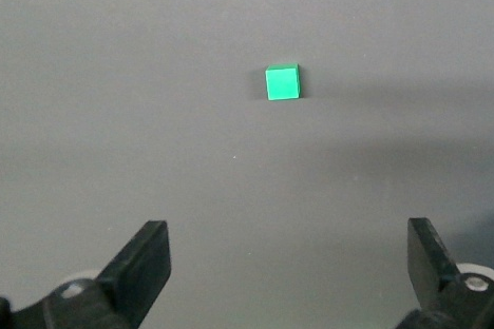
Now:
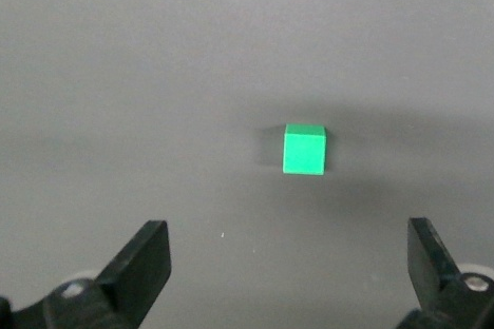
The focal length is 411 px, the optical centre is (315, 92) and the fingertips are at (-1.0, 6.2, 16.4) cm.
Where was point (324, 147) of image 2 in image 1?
[297, 75]
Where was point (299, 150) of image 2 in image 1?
[278, 81]
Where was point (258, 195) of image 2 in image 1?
[254, 123]
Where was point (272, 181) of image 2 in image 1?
[261, 111]
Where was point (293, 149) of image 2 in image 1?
[274, 81]
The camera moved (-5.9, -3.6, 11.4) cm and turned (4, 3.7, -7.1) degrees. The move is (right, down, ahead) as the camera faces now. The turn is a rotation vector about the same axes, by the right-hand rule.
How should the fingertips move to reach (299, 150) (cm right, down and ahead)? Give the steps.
Same point in image 1: (278, 81)
Lens distortion: small
Without the rotation = (278, 81) rotated by (-4, -3.7, 7.1) degrees = (251, 103)
Parallax in x = 251 - 299 = -48 px
Pixels from centre = 251 - 315 = -64 px
Depth = (focal length * move right - pixels from centre * move ahead) / parallax = (411 * (-5.9) - (-64) * 11.4) / (-48) = (-2424.9 - (-729.6)) / (-48) = -1695.3 / (-48) = 35.3 cm
Right of the camera = (x - centre x) * depth / focal length = (299 - 315) * 35.3 / 411 = -1.4 cm
Down from the camera = (y - centre y) * depth / focal length = (150 - 92) * 35.3 / 411 = 5.0 cm
Offset = (right, down, depth) - fingertips = (-1.4, 5.0, 35.3) - (-1.0, 6.2, 16.4) = (-0.4, -1.2, 18.9) cm
Between the fingers? no
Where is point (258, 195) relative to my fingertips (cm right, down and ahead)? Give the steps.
Same point in image 1: (254, 123)
Lens distortion: small
Without the rotation = (254, 123) rotated by (-4, -3.7, 7.1) degrees = (221, 143)
Parallax in y = 143 - 195 = -52 px
Pixels from centre = 143 - 92 = 51 px
Depth = (focal length * move down - pixels from centre * move ahead) / parallax = (411 * (-3.6) - 51 * 11.4) / (-52) = (-1479.6 - 581.4) / (-52) = -2061 / (-52) = 39.6 cm
Right of the camera = (x - centre x) * depth / focal length = (258 - 315) * 39.6 / 411 = -5.5 cm
Down from the camera = (y - centre y) * depth / focal length = (195 - 92) * 39.6 / 411 = 9.9 cm
Offset = (right, down, depth) - fingertips = (-5.5, 9.9, 39.6) - (-1.0, 6.2, 16.4) = (-4.5, 3.7, 23.2) cm
Between the fingers? no
